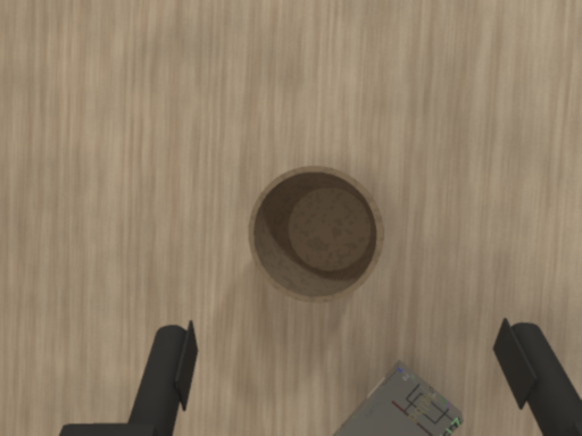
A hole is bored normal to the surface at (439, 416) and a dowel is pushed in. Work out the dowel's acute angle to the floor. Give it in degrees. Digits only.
90

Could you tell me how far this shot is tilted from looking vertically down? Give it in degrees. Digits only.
15

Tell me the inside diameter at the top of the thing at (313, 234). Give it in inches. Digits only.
2

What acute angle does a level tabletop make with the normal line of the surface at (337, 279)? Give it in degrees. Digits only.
11

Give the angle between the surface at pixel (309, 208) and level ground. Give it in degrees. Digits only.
0

